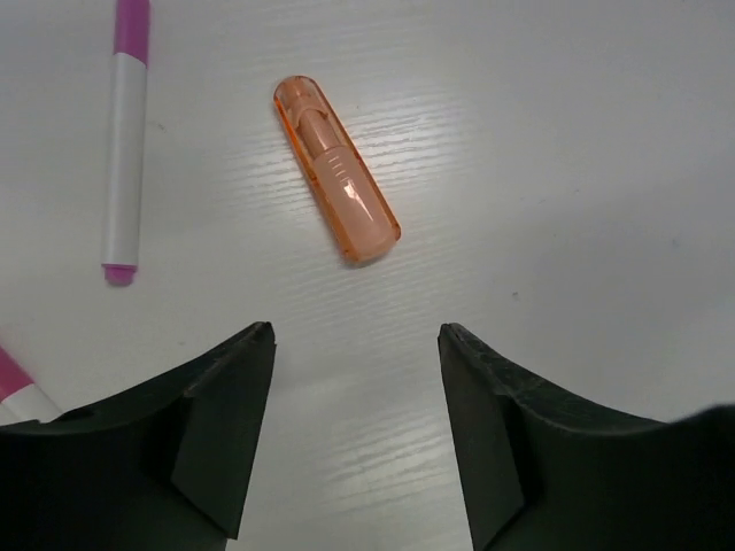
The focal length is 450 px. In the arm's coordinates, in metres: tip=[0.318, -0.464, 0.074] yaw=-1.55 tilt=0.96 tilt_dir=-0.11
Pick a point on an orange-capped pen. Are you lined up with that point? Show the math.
Orange-capped pen: pixel (356, 209)
Spot straight below the gripper: (338, 326)
Offset right in the image ≈ 0.006 m
Offset up in the image ≈ 0.049 m
Image right, in the arm's axes = (cos(yaw), sin(yaw)) = (cos(-1.55), sin(-1.55)) = (0.021, -1.000)
Image up, in the arm's axes = (-sin(yaw), cos(yaw)) = (1.000, 0.021)
Move = offset right * image right + offset up * image up = 0.006 * (0.021, -1.000) + 0.049 * (1.000, 0.021) = (0.049, -0.005) m
New position = tip + move = (0.318, -0.464) + (0.049, -0.005) = (0.367, -0.469) m
Distance to move = sqrt(0.049^2 + (-0.005)^2) = 0.049 m
Lined up (within 0.02 m)? 0.049 >= 0.02, so no
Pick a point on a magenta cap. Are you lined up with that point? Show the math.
Magenta cap: pixel (131, 25)
Spot straight below the gripper: (338, 326)
Offset right in the image ≈ -0.086 m
Offset up in the image ≈ 0.125 m
Image right, in the arm's axes = (cos(yaw), sin(yaw)) = (cos(-1.55), sin(-1.55)) = (0.021, -1.000)
Image up, in the arm's axes = (-sin(yaw), cos(yaw)) = (1.000, 0.021)
Move = offset right * image right + offset up * image up = -0.086 * (0.021, -1.000) + 0.125 * (1.000, 0.021) = (0.123, 0.089) m
New position = tip + move = (0.318, -0.464) + (0.123, 0.089) = (0.441, -0.375) m
Distance to move = sqrt(0.123^2 + 0.089^2) = 0.152 m
Lined up (within 0.02 m)? 0.152 >= 0.02, so no
